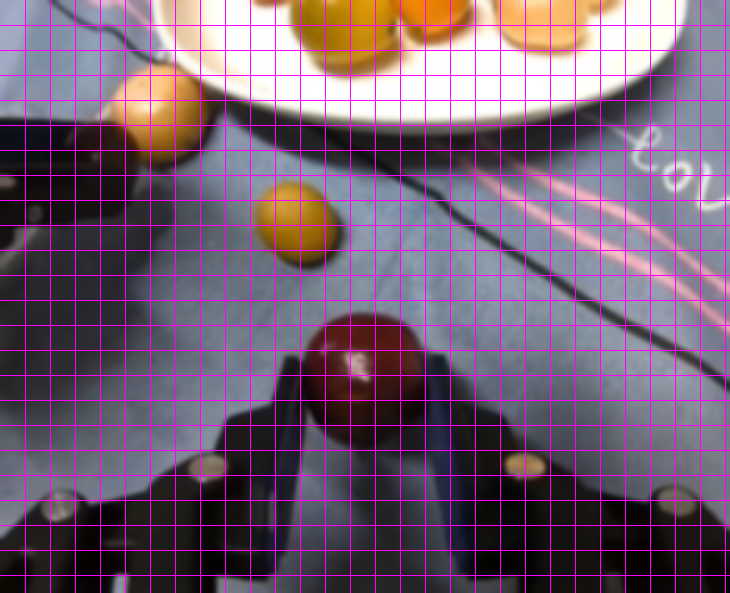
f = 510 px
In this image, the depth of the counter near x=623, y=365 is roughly 0.139 m.
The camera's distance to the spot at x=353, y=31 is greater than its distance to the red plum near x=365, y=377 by 0.061 m.
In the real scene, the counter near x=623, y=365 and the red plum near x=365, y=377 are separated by 0.084 m, point to point.
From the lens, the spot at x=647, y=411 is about 0.132 m away.
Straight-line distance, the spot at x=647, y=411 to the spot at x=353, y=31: 0.165 m.
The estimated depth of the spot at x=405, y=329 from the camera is 0.117 m.
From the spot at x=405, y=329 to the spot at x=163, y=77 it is 0.142 m.
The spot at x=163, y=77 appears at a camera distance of 0.177 m.
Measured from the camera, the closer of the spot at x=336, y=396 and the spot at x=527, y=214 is the spot at x=336, y=396.
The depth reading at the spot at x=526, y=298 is 0.152 m.
